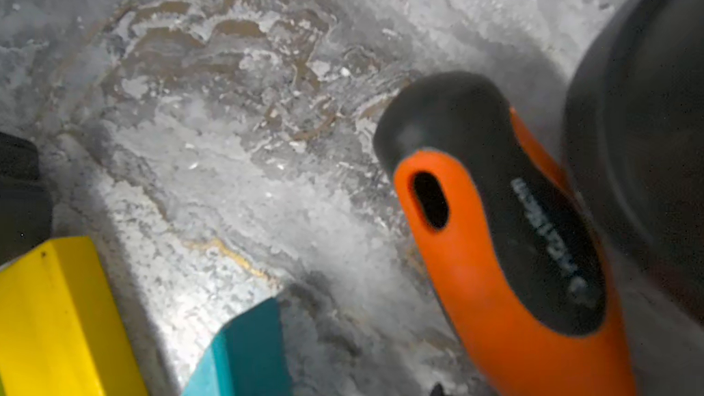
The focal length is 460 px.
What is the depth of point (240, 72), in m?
0.126
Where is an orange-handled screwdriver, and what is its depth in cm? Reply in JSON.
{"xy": [511, 274], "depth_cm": 7.8}
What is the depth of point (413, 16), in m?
0.118
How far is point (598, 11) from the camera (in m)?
0.109
